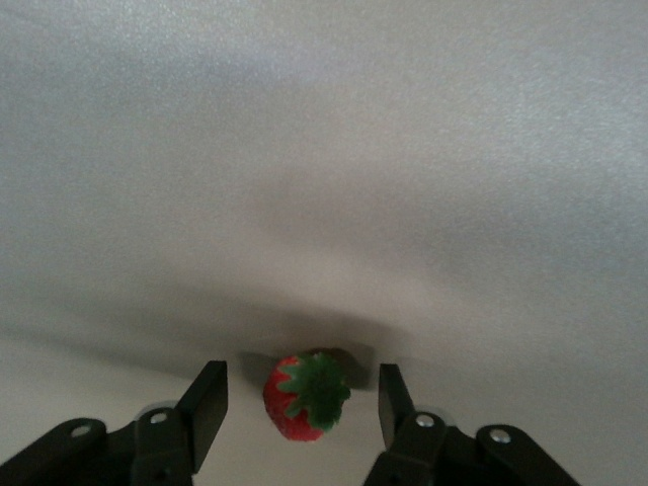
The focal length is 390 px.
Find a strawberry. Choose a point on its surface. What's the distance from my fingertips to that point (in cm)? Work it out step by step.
Where the fingertips would meet: at (302, 395), depth ~ 16.4 cm
Strawberry: at (307, 392), depth ~ 14.3 cm
Ahead = object depth - fingertip depth = 14.3 - 16.4 = -2.1 cm
Right of the fingertips ~ 0.3 cm
Down from the fingertips ~ -0.9 cm
Distance = sqrt(ahead**2 + right**2 + down**2) = sqrt((-2.1)**2 + 0.3**2 + (-0.9)**2) = 2.3 cm
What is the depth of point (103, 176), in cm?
13.9
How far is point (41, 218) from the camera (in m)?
0.145
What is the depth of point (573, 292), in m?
0.142
